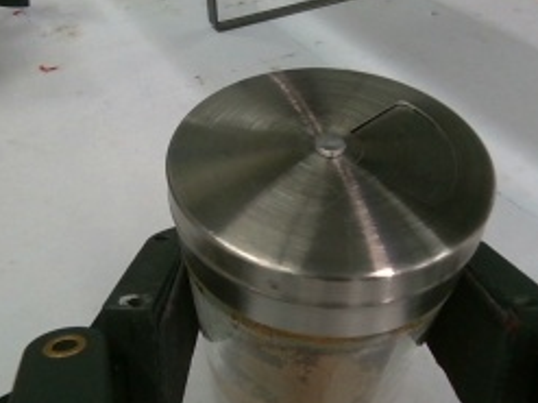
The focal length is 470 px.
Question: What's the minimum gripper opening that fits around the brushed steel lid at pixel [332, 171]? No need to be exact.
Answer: roughly 4 cm

